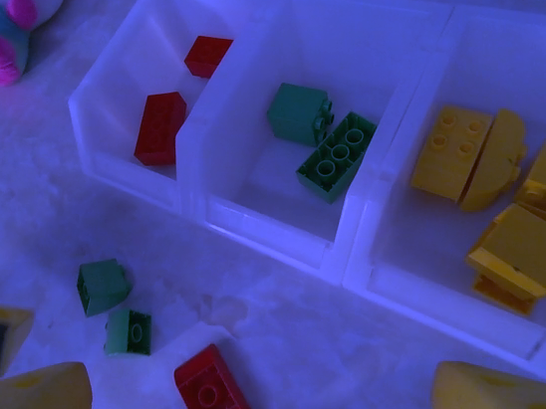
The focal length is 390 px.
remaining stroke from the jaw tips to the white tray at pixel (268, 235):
17 centimetres
